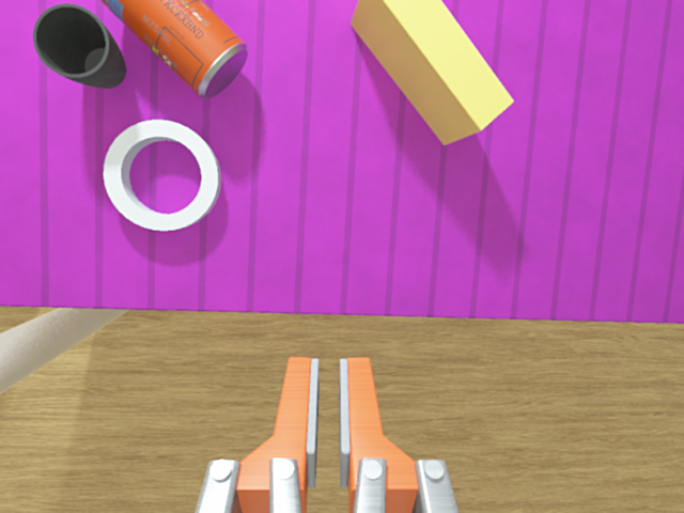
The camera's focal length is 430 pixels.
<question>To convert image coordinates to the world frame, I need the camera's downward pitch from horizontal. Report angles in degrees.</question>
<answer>80</answer>
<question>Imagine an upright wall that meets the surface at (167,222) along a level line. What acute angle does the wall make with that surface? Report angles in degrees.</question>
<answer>90</answer>
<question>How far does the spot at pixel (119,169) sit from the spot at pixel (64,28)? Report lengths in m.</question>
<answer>0.125</answer>
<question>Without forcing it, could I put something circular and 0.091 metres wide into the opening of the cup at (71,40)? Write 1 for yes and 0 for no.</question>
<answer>0</answer>
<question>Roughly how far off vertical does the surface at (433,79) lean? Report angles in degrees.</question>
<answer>0</answer>
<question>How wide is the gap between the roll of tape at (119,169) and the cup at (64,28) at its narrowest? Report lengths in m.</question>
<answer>0.041</answer>
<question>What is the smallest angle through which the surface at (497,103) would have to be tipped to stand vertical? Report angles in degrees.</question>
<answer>90</answer>
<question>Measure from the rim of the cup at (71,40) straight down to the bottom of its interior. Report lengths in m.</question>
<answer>0.066</answer>
